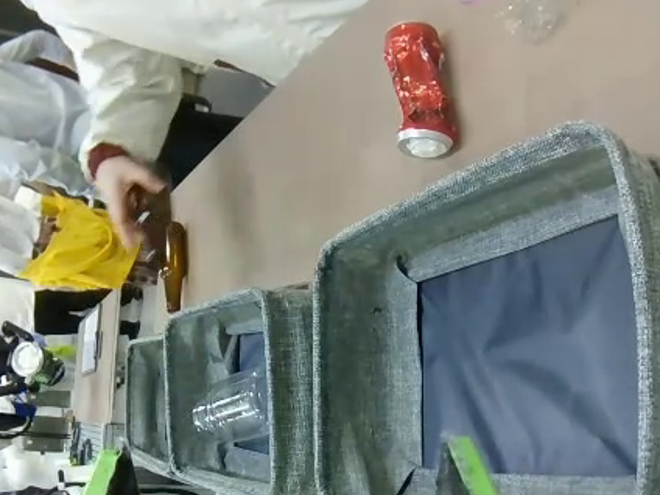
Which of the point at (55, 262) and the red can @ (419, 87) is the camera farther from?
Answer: The point at (55, 262), I'd say.
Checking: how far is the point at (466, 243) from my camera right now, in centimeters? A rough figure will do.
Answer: It's about 44 centimeters away.
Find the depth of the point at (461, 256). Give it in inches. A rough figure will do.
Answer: It's 17 inches away.
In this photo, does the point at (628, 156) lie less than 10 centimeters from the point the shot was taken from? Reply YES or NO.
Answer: NO
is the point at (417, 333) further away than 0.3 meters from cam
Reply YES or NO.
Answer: YES
